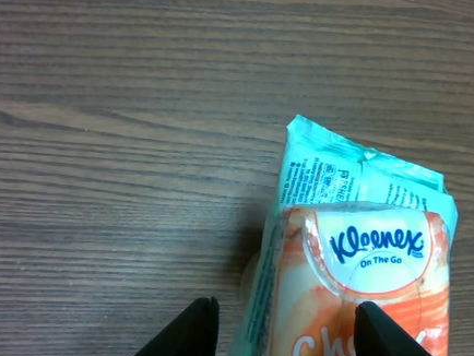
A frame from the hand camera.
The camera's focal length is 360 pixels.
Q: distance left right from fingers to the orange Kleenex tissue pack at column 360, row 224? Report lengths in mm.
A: 21 millimeters to the right
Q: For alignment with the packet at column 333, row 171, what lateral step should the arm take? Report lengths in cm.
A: 1.7 centimeters to the right
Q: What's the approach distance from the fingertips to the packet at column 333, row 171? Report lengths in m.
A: approximately 0.053 meters
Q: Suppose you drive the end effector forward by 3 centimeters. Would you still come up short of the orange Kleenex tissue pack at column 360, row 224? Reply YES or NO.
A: NO
